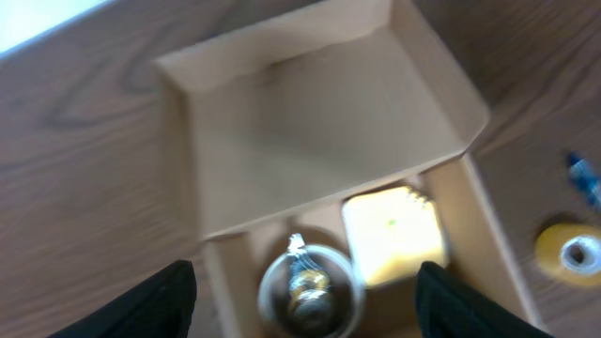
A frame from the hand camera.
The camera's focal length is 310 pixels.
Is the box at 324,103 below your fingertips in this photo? No.
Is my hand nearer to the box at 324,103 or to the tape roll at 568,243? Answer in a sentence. Relative to the fingertips, the closer of the box at 324,103 and the tape roll at 568,243 is the box.
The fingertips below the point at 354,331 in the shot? No.
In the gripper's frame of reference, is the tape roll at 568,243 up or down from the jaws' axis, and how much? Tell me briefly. It's 10.7 cm down.
